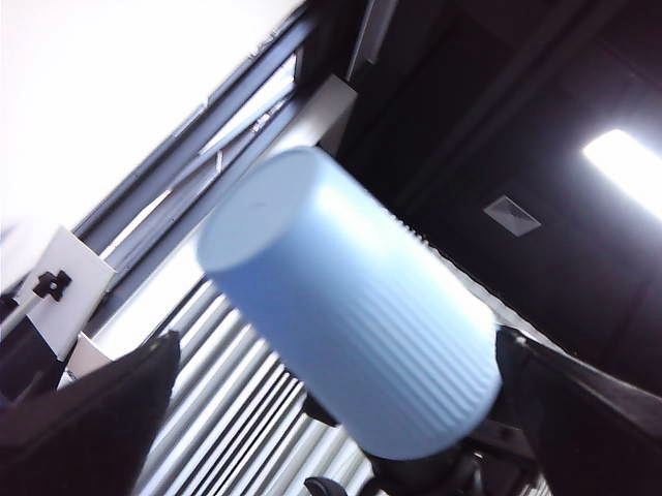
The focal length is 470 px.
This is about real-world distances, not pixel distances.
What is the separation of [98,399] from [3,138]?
1187mm

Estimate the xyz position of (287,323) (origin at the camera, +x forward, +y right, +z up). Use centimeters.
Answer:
(20.6, -2.3, -3.3)

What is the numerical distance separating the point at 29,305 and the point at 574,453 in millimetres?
1529

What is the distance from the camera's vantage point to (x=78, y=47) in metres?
1.041

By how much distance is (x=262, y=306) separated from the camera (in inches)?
8.12

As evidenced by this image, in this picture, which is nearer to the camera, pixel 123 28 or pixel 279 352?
pixel 279 352

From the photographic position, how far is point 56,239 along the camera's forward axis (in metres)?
1.318

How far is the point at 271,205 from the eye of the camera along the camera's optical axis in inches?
8.36

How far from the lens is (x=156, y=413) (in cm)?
11.6

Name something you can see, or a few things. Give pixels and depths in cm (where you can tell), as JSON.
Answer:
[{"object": "pale blue ribbed cup", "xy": [352, 300], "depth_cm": 19.8}, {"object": "lamp", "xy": [621, 166]}]

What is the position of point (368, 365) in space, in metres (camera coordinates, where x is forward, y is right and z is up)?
(0.203, 0.013, -0.051)

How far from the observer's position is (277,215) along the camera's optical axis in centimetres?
20.3

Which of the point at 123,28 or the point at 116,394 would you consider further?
the point at 123,28

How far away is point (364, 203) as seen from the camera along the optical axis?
219mm

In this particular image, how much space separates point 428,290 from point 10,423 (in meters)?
0.163

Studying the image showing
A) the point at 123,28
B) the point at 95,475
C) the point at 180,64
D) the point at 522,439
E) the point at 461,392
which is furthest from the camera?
the point at 180,64

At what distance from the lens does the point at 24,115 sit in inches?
40.72

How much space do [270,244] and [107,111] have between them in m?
1.282
